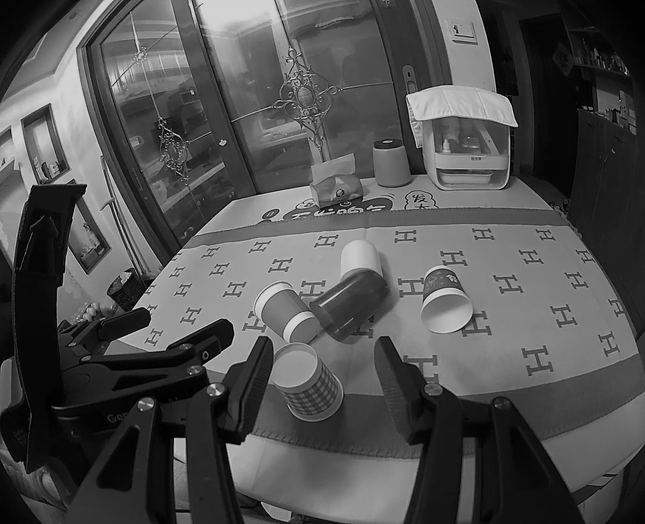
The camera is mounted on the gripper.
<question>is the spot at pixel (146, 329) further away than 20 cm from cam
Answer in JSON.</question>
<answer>{"estimate": true}</answer>
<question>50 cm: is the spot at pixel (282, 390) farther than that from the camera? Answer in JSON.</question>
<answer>{"estimate": false}</answer>
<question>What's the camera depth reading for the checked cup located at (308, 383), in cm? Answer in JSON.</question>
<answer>{"estimate_cm": 22.1}</answer>
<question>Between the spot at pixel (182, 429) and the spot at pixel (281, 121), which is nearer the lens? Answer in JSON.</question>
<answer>{"estimate": "spot at pixel (182, 429)"}</answer>
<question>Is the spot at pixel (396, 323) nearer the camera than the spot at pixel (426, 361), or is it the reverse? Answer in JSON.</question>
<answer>{"estimate": "spot at pixel (426, 361)"}</answer>
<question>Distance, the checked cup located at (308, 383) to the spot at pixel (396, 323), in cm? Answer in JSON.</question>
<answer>{"estimate_cm": 17.4}</answer>
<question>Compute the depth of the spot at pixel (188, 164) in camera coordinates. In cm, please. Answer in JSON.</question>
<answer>{"estimate_cm": 97.8}</answer>
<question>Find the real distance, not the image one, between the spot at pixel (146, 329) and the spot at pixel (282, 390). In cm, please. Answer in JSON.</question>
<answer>{"estimate_cm": 44.6}</answer>
